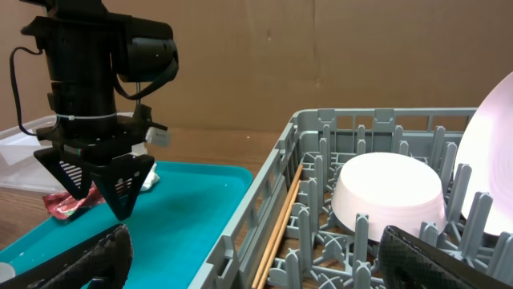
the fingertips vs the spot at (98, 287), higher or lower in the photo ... higher
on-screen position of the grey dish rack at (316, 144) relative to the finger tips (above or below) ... above
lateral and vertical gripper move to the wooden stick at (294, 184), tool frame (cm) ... 6.0 to the right, then 15.0 down
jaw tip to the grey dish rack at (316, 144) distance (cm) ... 40.5
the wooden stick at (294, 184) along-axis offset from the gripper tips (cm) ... 26.4
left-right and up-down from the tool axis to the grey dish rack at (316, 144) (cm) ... 11.2 to the right, then 13.1 down
